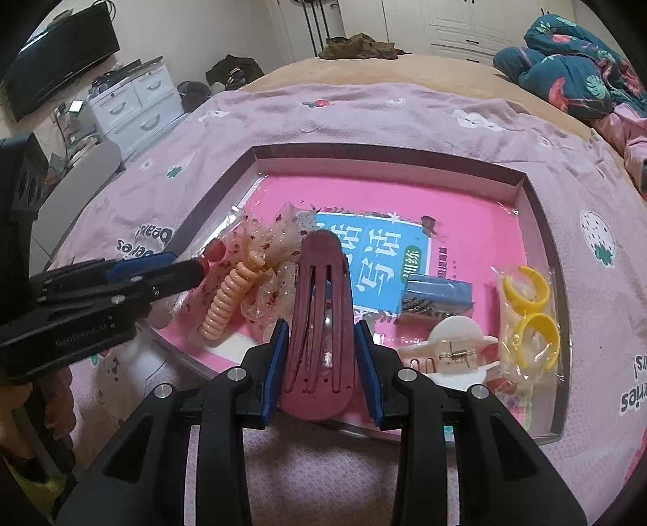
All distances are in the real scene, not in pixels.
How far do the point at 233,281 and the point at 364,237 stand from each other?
0.106 m

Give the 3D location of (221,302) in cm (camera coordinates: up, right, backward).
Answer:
(-2.5, -6.8, -15.8)

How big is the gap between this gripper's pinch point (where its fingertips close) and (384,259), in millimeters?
80

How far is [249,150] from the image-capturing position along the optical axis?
25.7 centimetres

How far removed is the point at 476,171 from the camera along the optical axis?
19.2 cm

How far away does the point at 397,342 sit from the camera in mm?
145

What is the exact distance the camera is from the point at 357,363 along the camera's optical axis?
105mm

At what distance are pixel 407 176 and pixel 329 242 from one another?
0.138m

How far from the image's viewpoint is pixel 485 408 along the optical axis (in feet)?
0.180

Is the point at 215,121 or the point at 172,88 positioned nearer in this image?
the point at 215,121

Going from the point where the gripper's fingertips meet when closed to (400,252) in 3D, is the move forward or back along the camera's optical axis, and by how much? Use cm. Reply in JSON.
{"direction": "forward", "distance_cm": 5.2}

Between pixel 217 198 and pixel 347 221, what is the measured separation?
0.134m

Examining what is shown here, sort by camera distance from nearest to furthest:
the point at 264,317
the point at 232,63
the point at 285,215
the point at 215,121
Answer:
the point at 264,317 → the point at 285,215 → the point at 215,121 → the point at 232,63

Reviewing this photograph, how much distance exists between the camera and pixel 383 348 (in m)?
0.094

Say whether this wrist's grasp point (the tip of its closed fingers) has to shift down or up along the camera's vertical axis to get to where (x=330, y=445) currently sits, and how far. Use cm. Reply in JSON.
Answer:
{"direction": "down", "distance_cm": 6.6}

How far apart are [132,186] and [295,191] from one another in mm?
356

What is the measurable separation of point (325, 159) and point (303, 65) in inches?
42.39

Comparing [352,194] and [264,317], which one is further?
[352,194]

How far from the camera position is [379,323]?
15.5 cm

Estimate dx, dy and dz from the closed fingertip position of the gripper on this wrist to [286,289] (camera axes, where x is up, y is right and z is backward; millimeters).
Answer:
(22, -23, -27)

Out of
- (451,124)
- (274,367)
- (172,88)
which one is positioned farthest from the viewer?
(172,88)

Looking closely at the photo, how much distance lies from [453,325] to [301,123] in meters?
0.346

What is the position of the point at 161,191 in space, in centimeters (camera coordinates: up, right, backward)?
(11.4, -24.3, -30.9)

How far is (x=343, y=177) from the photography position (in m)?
0.251

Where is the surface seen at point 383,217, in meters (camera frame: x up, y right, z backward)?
(0.041, 0.052, -0.205)

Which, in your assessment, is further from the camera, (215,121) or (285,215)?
(215,121)

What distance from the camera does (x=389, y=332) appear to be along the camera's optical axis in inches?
5.92
